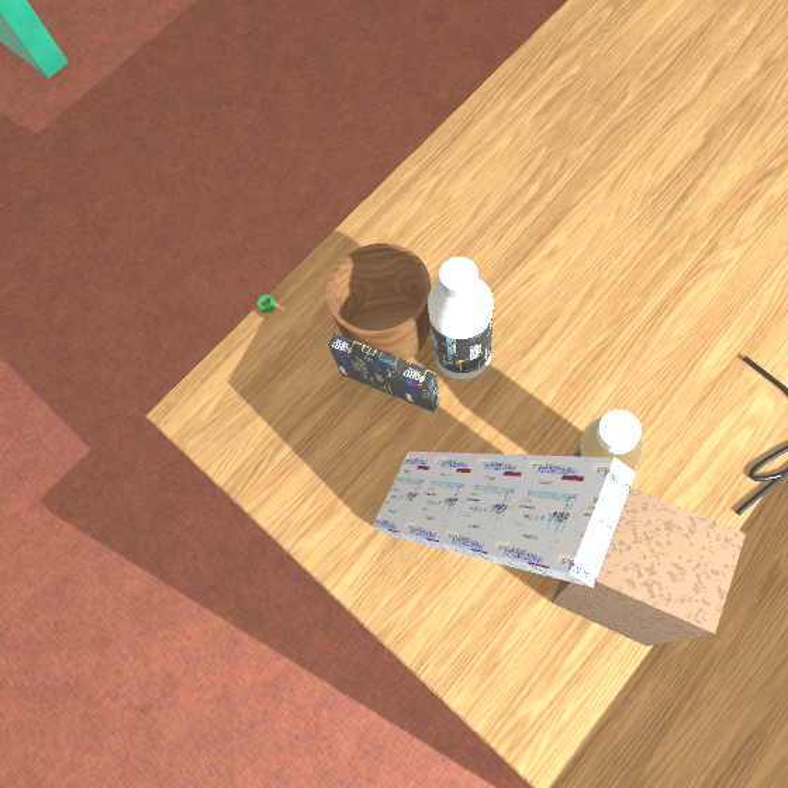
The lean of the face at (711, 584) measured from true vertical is 90 deg.
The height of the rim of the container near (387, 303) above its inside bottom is 0.074 meters.
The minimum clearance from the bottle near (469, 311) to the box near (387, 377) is 0.026 meters.
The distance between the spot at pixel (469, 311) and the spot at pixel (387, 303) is 0.160 meters.
